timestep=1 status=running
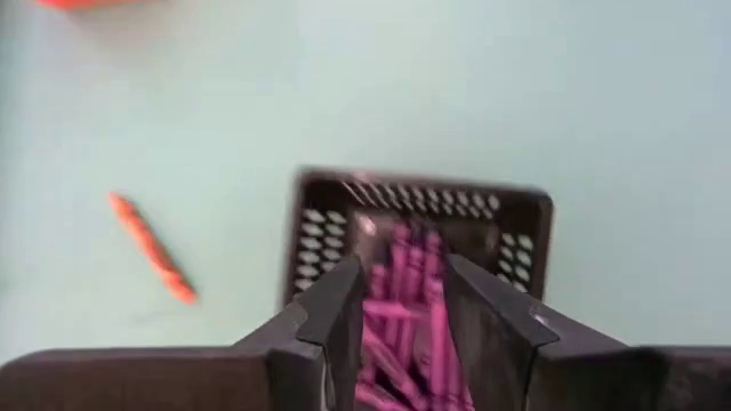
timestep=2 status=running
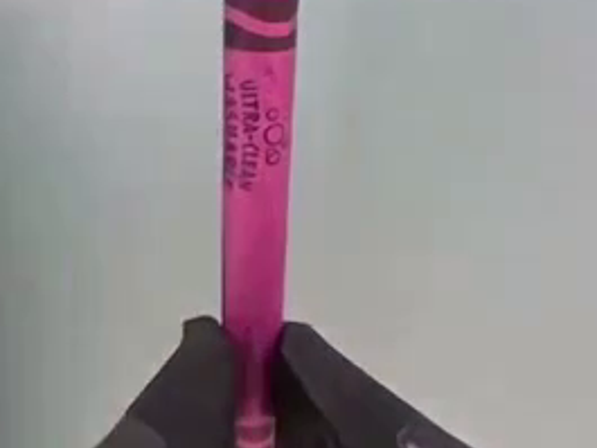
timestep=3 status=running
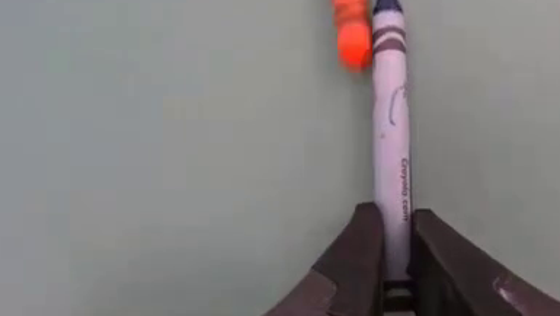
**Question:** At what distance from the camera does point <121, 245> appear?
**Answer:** 5.1 inches

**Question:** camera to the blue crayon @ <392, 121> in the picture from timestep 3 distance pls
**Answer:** 4.3 inches

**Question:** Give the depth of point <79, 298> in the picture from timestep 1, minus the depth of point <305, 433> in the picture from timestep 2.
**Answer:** 7.3 inches

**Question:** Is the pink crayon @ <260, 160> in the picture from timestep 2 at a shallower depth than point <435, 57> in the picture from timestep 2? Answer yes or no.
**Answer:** Yes

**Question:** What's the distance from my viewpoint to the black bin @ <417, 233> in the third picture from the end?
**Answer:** 8.1 inches

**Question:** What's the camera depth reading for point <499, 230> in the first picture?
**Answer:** 7.6 inches

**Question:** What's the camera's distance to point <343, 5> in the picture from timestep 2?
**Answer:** 6.8 inches

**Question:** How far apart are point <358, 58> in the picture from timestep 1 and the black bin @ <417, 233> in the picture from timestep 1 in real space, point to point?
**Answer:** 4.7 inches

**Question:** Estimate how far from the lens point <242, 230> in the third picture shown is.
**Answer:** 5.0 inches

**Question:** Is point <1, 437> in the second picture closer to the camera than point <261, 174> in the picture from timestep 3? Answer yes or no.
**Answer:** No

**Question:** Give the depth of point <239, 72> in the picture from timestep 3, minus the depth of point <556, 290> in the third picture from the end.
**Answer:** -2.7 inches

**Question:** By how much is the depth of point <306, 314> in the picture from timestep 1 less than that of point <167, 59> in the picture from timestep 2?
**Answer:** 4.0 inches

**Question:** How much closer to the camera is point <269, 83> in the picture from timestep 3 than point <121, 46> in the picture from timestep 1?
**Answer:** 5.4 inches

